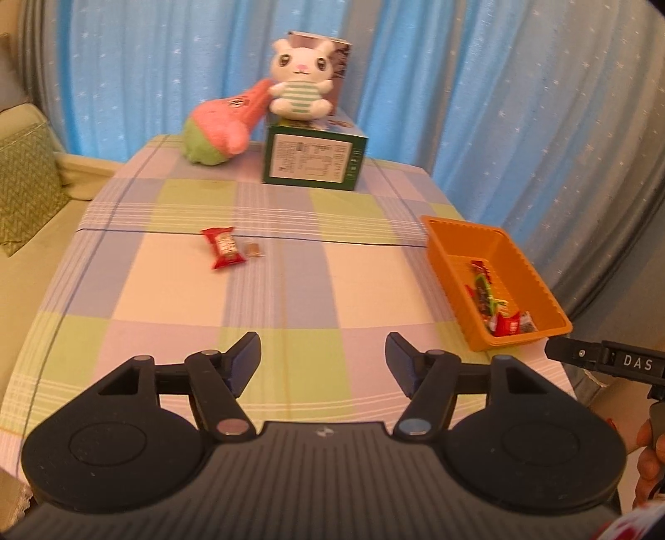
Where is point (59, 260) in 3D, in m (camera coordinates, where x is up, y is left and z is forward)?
(0.007, 0.857, 0.734)

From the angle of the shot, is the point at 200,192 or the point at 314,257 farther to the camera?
the point at 200,192

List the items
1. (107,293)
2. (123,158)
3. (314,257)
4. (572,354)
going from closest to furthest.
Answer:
(572,354) → (107,293) → (314,257) → (123,158)

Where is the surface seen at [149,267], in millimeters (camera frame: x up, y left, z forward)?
(-7, 249, 393)

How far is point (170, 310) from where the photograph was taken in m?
0.351

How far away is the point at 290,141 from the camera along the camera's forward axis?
1.858 feet

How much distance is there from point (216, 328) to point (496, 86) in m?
0.986

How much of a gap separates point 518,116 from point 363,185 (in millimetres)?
579

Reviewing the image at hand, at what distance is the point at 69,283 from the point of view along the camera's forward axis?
0.330 metres

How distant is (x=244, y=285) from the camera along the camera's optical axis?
0.410 metres

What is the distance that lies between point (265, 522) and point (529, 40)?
3.567 ft

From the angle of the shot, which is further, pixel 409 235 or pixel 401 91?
pixel 401 91

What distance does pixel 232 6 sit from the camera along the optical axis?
2.139ft

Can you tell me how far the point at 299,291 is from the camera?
42.3 cm

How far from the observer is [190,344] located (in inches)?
12.84

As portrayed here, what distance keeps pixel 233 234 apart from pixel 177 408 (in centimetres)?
29.4

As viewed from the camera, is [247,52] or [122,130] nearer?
[247,52]

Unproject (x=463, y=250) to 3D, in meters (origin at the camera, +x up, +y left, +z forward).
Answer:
(0.024, -0.270, 0.564)

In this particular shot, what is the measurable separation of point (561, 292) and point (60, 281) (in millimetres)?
1741

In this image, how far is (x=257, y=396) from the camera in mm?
301

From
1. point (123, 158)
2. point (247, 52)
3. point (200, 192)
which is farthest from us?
point (123, 158)

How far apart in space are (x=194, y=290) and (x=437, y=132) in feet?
2.530

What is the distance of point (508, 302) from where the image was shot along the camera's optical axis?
497 mm
